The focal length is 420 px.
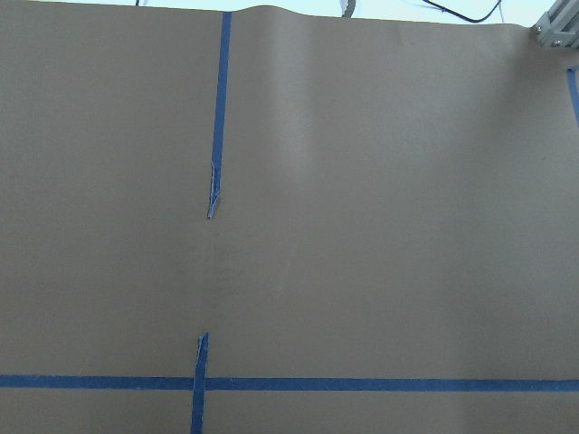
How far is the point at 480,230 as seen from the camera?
411 mm

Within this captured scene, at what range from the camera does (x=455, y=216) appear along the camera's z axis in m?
0.415

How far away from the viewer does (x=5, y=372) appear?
0.343 m

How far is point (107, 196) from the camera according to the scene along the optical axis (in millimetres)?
400

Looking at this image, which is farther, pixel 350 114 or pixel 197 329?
pixel 350 114

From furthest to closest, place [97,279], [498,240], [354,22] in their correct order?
[354,22]
[498,240]
[97,279]

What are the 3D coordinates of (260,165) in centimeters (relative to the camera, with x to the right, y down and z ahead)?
(-3.0, -5.4, 42.1)

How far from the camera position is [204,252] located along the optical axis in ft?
1.270

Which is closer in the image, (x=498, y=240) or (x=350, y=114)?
(x=498, y=240)

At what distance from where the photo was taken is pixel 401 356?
1.203 feet

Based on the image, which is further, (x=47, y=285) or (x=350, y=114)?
(x=350, y=114)

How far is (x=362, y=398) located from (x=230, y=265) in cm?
16.1

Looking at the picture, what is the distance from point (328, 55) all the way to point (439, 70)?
0.412 ft

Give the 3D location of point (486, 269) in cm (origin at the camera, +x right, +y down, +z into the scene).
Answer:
(18.6, 4.8, 39.8)

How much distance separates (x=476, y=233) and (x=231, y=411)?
27.9 centimetres

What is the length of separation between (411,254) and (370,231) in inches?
1.73

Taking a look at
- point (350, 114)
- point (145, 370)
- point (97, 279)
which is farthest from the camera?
point (350, 114)

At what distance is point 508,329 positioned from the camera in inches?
14.97

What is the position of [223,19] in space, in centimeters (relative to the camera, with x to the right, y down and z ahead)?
(-7.5, -22.8, 48.0)

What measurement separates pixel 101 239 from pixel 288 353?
7.81 inches

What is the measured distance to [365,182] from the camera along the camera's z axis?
1.382 feet

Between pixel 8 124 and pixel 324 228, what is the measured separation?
13.08 inches

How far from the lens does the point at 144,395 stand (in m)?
0.344
